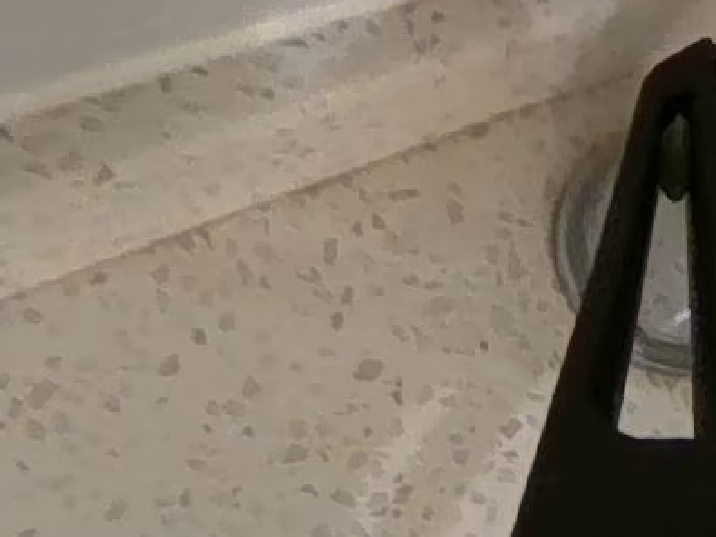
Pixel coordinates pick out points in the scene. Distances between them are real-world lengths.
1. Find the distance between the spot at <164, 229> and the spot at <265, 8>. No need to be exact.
Estimated: 5 centimetres.
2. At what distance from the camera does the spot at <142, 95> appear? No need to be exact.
I'd estimate 19 centimetres.
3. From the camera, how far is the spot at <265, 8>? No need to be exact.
The spot at <265, 8> sits about 19 centimetres away.
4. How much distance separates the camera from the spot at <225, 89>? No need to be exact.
I'd say 19 centimetres.
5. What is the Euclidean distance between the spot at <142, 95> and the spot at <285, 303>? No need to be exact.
The distance is about 6 centimetres.
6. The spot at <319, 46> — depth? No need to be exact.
Close to 20 centimetres.
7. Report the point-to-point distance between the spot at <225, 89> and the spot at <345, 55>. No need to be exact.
Just about 2 centimetres.
